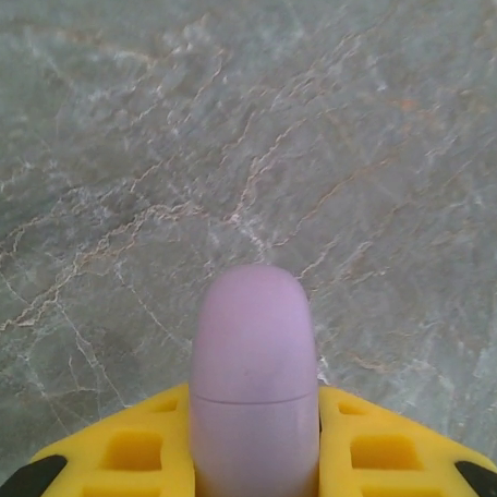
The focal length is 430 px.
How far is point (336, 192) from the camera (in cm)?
21.3
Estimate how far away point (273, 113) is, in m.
0.20
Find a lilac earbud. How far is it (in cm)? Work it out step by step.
Pixel: (254, 388)
Edge pixels: (190, 389), (317, 389)
Span in pixels = 317 − 190 = 127 px
Real span ≈ 1.9 cm
Distance from the camera = focal length × real span ÷ span in pixels = 430 × 1.9 ÷ 127 = 6.4 cm
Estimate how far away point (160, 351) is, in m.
0.15
